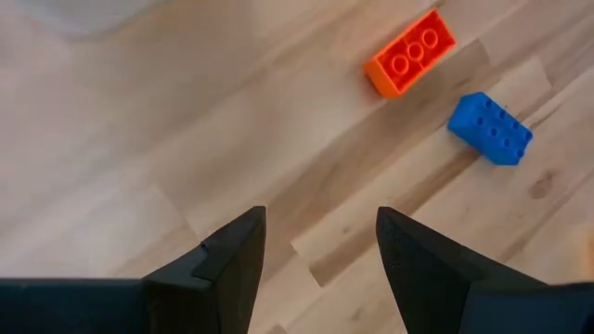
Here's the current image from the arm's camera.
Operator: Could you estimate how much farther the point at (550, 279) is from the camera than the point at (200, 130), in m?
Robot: 0.089 m, approximately.
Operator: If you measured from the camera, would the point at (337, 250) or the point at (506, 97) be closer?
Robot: The point at (337, 250) is nearer the lens.
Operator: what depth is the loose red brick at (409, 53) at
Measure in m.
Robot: Roughly 0.220 m.
